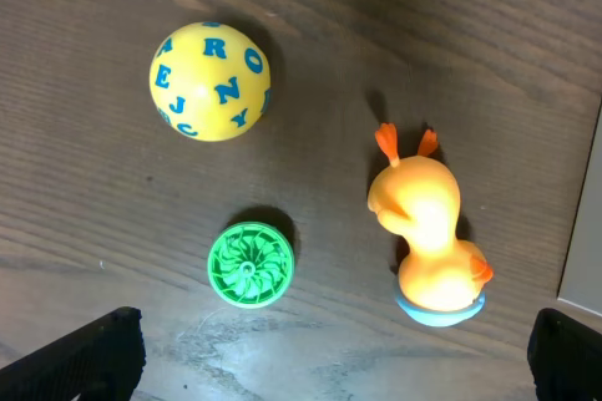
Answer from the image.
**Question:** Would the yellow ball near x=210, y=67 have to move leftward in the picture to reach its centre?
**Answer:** no

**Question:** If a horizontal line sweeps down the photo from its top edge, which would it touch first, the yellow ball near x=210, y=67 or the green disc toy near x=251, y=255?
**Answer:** the yellow ball

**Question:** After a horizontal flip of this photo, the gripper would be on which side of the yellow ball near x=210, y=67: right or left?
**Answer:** left

